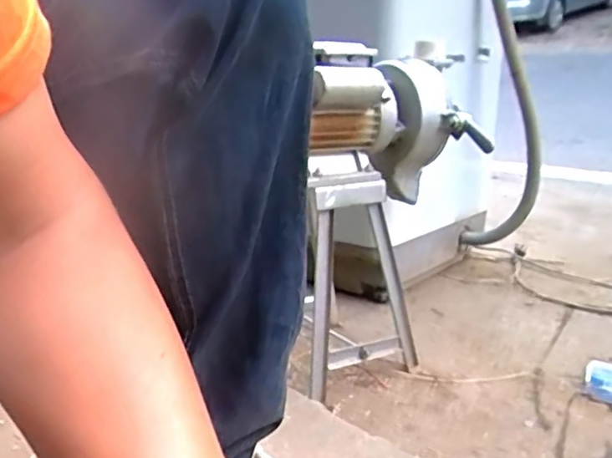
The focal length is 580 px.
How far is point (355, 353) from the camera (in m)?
0.882
